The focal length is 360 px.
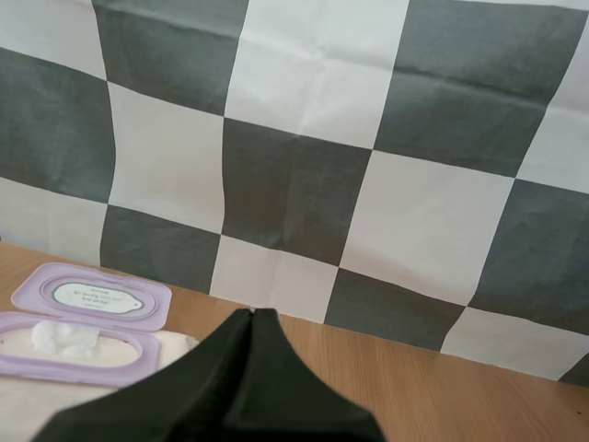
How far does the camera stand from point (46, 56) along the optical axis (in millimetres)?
407

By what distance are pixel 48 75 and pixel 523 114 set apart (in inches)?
20.50

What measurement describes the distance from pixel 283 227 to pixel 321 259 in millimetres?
61

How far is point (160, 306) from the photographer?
1.026 feet

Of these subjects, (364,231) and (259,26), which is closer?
(259,26)

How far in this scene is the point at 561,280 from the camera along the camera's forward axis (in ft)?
1.29

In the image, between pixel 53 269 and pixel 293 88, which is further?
pixel 293 88

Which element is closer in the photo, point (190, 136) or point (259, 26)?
point (259, 26)

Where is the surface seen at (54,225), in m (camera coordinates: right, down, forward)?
(-0.319, 0.001, 0.466)

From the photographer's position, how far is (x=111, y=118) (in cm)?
41.7

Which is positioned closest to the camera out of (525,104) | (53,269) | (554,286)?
(53,269)

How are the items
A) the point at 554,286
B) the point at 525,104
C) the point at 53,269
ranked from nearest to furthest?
1. the point at 53,269
2. the point at 525,104
3. the point at 554,286

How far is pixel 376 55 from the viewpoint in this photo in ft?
1.12

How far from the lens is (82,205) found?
17.97 inches

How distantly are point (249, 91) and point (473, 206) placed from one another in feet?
0.87

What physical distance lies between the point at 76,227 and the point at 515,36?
1.773 ft

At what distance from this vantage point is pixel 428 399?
38.3 cm

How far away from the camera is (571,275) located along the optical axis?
0.39 metres

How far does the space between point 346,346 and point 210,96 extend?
330 mm

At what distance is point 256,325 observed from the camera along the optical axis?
4.02 inches

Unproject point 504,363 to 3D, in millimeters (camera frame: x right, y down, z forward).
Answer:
(272, 181, 461)

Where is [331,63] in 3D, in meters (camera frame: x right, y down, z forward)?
(0.034, -0.158, 0.349)

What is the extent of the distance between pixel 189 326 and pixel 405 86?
1.128 ft
